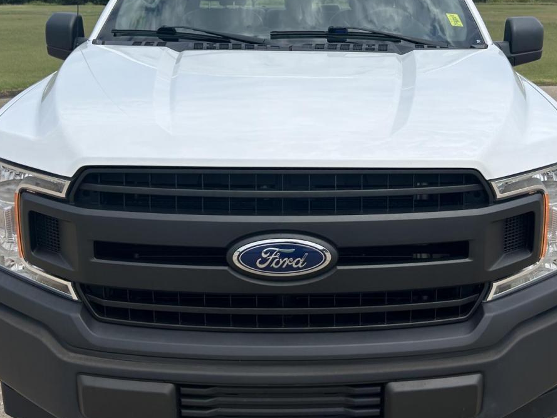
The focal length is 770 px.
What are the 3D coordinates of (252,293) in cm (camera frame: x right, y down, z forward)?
(-7, 23, 216)

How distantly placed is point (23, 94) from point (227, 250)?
1.38 m

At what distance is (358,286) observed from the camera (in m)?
2.17

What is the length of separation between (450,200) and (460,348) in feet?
1.36

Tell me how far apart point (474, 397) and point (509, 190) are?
23.4 inches

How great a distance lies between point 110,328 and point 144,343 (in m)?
0.13

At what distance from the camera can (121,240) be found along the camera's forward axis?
2.17 metres

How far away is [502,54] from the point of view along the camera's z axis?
10.8 feet

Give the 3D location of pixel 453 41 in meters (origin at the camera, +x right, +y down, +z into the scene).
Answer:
(0.79, -0.75, 3.39)

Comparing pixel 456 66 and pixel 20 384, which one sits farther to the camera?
pixel 456 66

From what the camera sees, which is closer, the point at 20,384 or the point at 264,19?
the point at 20,384

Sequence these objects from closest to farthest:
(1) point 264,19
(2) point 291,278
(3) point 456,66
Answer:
(2) point 291,278
(3) point 456,66
(1) point 264,19

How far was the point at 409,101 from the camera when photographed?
2508 mm

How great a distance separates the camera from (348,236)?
2.12 metres

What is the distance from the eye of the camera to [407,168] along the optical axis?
213 centimetres

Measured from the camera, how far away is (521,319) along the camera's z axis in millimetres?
2247

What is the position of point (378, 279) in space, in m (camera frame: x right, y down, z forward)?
(0.28, 0.20, 2.17)

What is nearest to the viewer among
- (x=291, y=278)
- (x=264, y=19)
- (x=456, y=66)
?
(x=291, y=278)

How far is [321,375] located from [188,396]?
1.24ft

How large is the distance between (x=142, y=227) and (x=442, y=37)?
1.88 m

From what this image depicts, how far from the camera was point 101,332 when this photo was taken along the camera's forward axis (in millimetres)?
2248

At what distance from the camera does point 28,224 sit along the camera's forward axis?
231 centimetres
